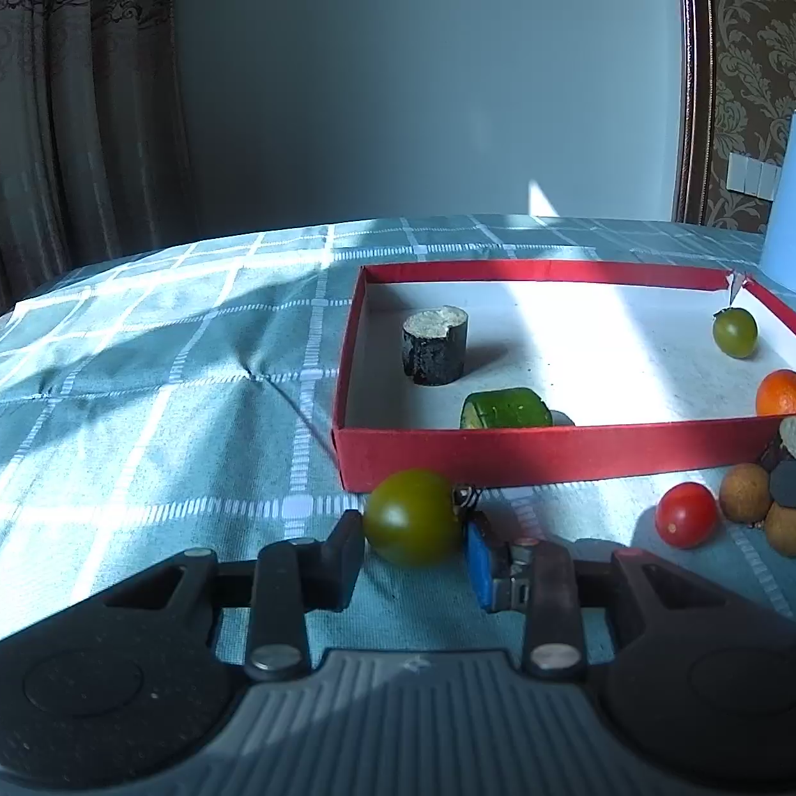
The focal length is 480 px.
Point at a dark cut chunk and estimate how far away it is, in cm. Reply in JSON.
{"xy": [435, 345], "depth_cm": 24.0}
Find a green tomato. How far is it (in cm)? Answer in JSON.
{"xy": [734, 331], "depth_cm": 26.7}
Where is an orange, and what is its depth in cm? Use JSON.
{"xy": [789, 393], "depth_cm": 19.3}
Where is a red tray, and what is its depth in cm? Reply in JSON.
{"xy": [558, 450], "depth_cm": 17.9}
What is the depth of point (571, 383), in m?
0.25
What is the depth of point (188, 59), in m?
0.88
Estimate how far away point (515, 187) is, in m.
1.01
